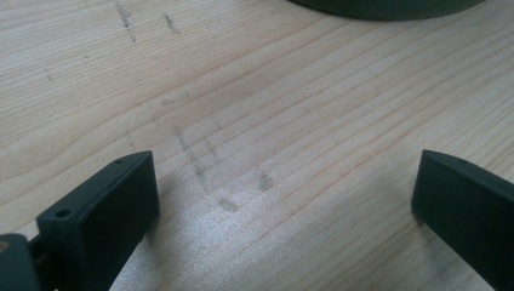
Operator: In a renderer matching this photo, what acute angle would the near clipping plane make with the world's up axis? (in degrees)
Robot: 64
